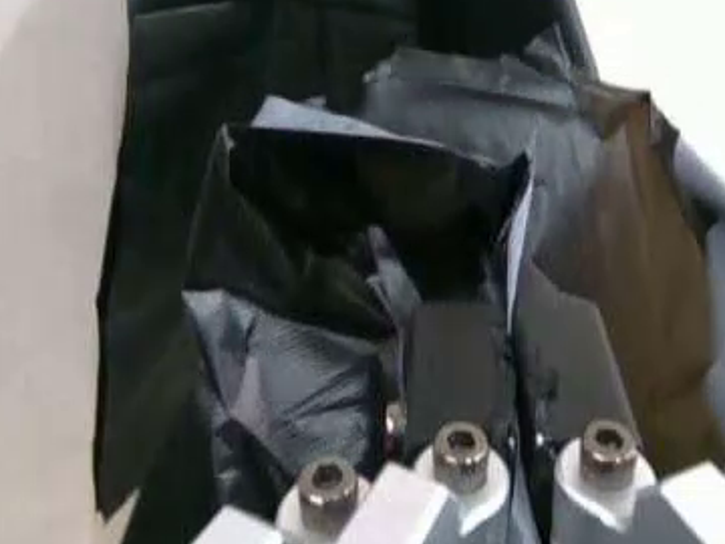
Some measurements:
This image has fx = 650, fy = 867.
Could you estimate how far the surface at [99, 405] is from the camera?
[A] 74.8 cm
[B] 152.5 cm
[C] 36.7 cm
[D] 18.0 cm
[C]
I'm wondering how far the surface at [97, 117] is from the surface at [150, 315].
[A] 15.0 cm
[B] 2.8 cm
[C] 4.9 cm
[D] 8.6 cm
[D]
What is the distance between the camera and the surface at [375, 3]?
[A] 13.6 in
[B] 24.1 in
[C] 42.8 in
[A]
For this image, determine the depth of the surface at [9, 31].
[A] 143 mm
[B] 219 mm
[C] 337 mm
[C]
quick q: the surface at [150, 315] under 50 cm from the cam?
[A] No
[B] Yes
[B]
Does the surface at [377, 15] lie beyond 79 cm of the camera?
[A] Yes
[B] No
[B]
